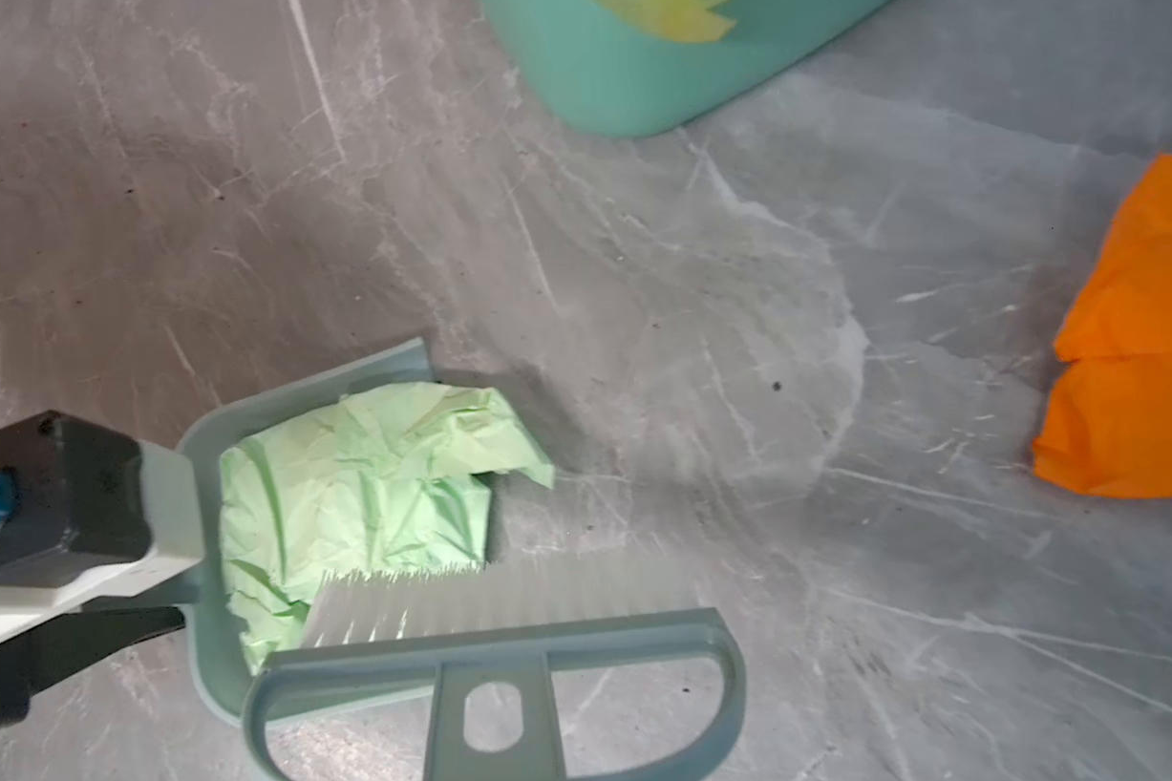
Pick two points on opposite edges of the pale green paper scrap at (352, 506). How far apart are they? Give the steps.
Real size ~ 13.5 cm
Edge pixels: (222, 567), (523, 426)
Size in pixels = sqrt((523 - 222)**2 + (567 - 426)**2) = 332 px
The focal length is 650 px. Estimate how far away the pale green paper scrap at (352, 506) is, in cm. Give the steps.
Distance = focal length * real size / size in pixels = 650 * 13.5 / 332 = 26.4 cm
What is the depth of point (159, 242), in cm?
32.4
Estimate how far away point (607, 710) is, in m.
0.233
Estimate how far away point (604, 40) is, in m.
0.204
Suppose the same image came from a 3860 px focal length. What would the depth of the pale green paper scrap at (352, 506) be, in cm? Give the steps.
Distance = focal length * real size / size in pixels = 3860 * 13.5 / 332 = 157.0 cm
